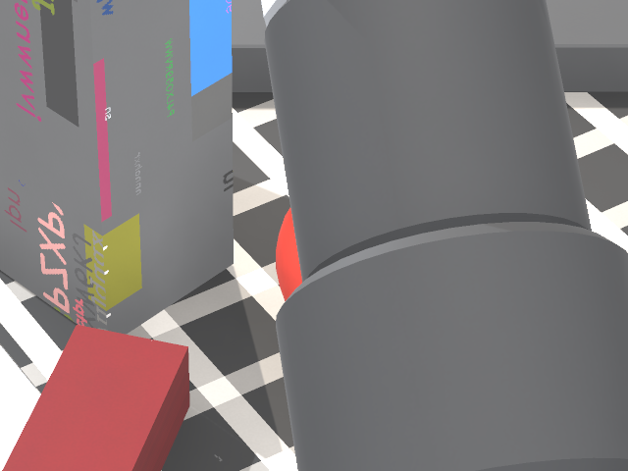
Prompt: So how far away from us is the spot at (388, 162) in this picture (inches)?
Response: around 17.6 inches

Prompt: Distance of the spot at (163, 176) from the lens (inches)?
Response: around 31.6 inches

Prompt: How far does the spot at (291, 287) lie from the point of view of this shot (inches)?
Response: around 31.5 inches

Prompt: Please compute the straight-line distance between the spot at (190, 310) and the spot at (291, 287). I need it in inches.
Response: around 2.1 inches

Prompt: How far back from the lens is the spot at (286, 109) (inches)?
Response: around 18.5 inches

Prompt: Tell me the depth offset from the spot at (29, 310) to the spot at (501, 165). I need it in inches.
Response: around -15.4 inches

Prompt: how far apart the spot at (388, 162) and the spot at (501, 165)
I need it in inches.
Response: around 0.8 inches

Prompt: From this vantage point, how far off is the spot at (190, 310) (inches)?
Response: around 33.0 inches

